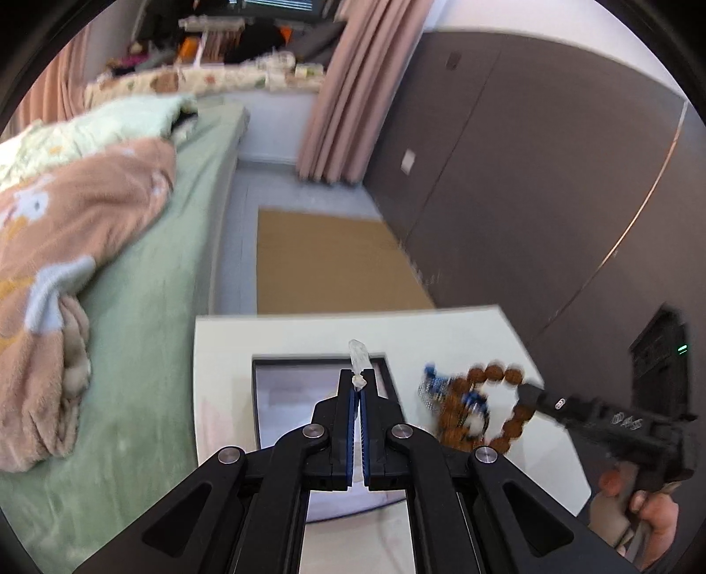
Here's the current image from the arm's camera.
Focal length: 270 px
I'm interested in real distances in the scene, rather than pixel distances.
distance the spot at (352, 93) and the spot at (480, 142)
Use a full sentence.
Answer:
The real-world distance between the spot at (352, 93) and the spot at (480, 142) is approximately 0.766 m.
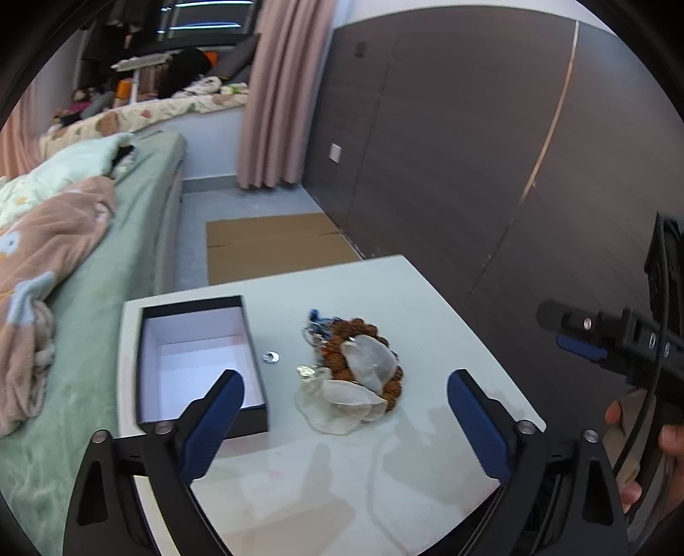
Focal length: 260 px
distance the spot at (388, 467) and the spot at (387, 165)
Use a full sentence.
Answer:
The real-world distance between the spot at (388, 467) and the spot at (387, 165) is approximately 1.010 m.
